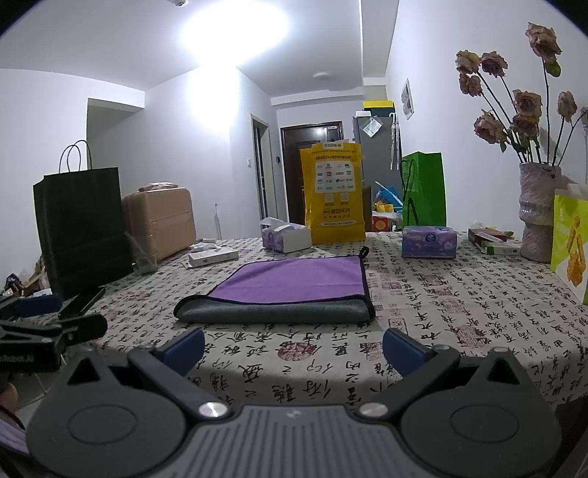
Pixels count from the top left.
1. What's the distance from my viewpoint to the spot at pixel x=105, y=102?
Roughly 246.1 centimeters from the viewpoint.
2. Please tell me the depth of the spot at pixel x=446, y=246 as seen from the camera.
Roughly 56.2 centimeters.
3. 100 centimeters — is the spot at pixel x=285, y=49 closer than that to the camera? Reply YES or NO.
NO
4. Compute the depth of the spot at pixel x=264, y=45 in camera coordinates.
I'd say 249.0 centimeters.
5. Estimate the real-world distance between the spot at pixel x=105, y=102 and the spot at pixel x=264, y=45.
It's about 218.7 centimeters.
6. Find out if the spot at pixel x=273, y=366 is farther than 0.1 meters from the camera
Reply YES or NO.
YES
